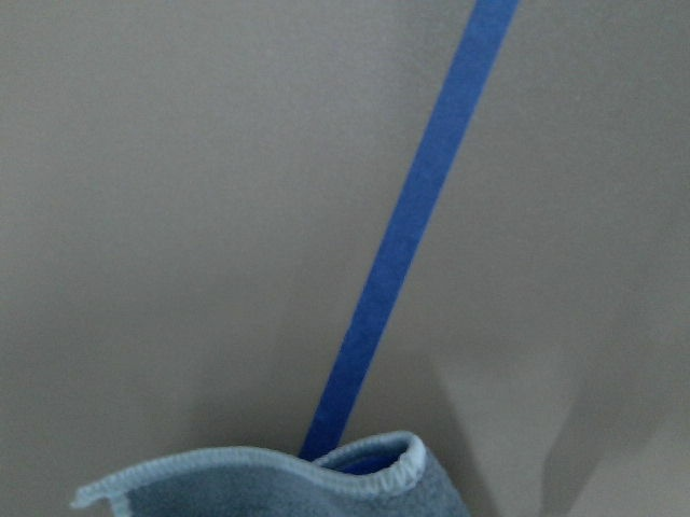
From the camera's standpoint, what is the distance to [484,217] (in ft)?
0.452

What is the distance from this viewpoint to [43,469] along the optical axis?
16.6 centimetres

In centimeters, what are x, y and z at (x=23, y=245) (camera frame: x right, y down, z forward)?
(-9.7, -0.4, 15.0)

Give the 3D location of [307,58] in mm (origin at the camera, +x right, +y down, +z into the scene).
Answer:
(-10, -53, 133)

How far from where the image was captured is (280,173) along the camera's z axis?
140mm

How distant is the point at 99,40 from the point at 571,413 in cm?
17.1

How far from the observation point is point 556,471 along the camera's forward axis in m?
0.152

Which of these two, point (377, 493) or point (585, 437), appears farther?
point (585, 437)

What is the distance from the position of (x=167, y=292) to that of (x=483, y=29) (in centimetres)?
11.5

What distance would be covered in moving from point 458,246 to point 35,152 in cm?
12.5

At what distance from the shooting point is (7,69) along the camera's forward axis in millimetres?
139

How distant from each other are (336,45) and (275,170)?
37mm

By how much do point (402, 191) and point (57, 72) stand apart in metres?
0.102

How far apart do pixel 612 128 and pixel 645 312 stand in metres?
0.052

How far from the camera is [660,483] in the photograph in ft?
0.492

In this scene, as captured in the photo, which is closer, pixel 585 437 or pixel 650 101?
pixel 650 101

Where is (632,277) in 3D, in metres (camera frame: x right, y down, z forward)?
(0.079, 0.006, 0.138)

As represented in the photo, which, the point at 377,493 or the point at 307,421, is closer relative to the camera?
the point at 377,493

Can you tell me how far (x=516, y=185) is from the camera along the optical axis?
13.5 cm

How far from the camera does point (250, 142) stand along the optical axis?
0.454ft

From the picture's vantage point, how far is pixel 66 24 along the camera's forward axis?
0.136 meters
